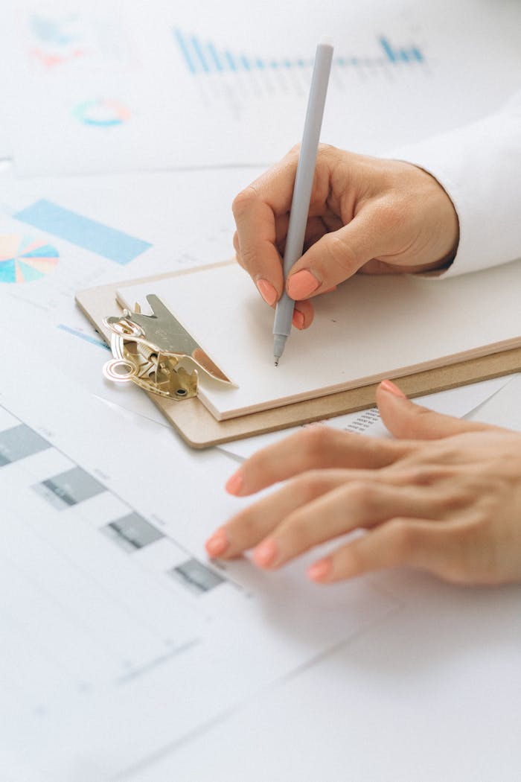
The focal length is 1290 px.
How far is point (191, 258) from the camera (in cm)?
57.7
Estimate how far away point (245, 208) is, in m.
0.520
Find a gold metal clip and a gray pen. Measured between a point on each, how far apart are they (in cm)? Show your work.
Gold metal clip: pixel (156, 352), depth ≈ 49.3 cm
Gray pen: pixel (304, 188), depth ≈ 50.8 cm
Gap across the image ≈ 8.6 cm
Depth gap = 50.8 - 49.3 = 1.5 cm
Straight-line distance = sqrt(gap across the image^2 + depth gap^2) = sqrt(8.6^2 + 1.5^2) = 8.7 cm
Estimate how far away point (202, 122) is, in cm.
67.5
